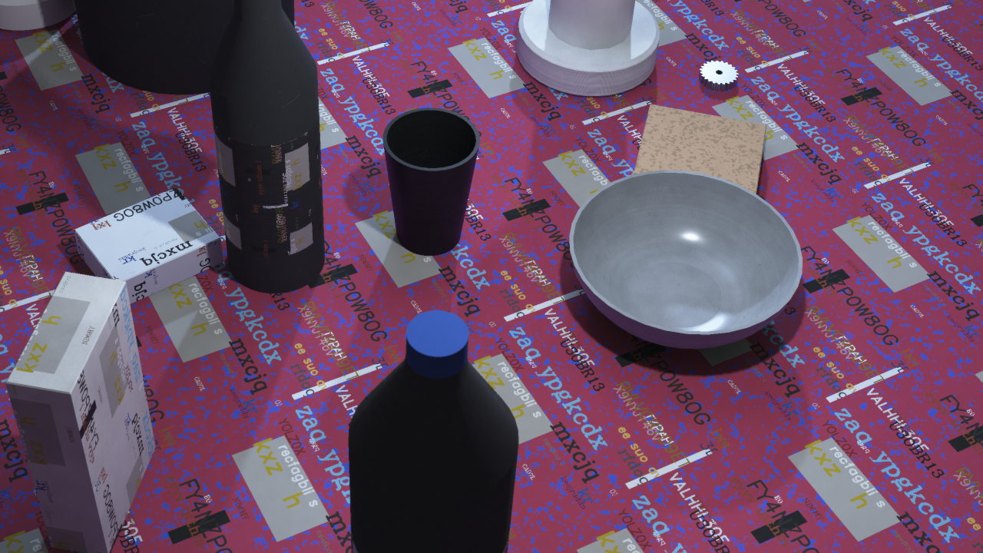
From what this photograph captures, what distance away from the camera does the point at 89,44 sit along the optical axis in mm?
1326

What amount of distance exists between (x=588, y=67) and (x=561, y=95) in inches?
1.58

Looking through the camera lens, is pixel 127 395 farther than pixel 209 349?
No

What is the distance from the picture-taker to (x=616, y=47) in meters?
1.340

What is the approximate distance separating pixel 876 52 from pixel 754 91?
0.141 meters

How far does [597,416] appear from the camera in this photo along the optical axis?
1.086 meters

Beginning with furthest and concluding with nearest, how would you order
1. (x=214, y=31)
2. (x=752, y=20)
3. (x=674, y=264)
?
(x=752, y=20) > (x=214, y=31) > (x=674, y=264)

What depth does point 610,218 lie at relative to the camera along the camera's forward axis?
46.86 inches

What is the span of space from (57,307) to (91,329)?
0.029m

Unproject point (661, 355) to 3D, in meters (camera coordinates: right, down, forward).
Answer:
(0.129, 0.060, 1.131)

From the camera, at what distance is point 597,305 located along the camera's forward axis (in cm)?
110.4

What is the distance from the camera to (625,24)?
1333 millimetres

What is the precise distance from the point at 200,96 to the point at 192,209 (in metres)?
0.177

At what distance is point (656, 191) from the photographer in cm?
120.1

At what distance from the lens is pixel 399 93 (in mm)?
1335

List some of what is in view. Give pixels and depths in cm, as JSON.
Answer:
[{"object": "gear", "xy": [718, 76], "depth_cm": 136.1}]

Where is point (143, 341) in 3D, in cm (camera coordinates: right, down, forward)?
(-25.9, 4.8, 111.4)

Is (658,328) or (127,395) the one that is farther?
(658,328)
